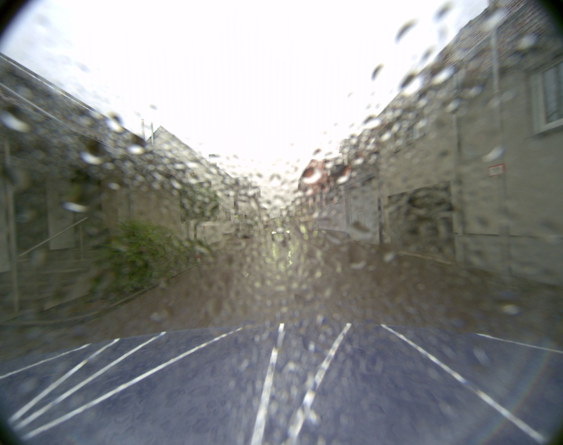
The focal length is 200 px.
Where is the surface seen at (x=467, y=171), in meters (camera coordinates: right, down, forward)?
(4.56, -1.30, 4.86)

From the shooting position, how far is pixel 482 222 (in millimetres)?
4588

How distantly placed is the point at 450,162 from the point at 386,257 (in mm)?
4004

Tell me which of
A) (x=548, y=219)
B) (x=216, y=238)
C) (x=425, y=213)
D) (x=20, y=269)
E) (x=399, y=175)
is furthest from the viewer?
(x=216, y=238)

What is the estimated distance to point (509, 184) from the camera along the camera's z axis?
4.01 metres

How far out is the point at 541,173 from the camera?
3531mm

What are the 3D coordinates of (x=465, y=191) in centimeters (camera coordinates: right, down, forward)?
(458, -84, 495)

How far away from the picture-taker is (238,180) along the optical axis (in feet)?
114

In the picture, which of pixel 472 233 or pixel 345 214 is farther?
pixel 345 214

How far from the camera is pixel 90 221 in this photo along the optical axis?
5.70 meters

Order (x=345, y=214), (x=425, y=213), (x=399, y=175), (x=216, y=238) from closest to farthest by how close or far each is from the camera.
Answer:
(x=399, y=175) → (x=425, y=213) → (x=345, y=214) → (x=216, y=238)

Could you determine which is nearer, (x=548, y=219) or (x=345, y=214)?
(x=548, y=219)

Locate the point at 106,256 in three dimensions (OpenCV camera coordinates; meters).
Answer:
(-4.34, 0.79, 4.87)

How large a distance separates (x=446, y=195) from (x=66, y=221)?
42.9 feet

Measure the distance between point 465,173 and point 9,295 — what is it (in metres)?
10.4

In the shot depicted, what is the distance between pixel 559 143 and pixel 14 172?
429 inches

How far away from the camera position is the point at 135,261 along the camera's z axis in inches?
188

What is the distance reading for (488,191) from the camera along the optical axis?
442 centimetres

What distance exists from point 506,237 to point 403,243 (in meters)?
4.85

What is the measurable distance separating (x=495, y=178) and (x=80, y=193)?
1011cm

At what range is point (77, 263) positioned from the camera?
479 centimetres

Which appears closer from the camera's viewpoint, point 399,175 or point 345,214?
point 399,175

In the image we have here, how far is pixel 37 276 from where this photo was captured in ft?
14.7
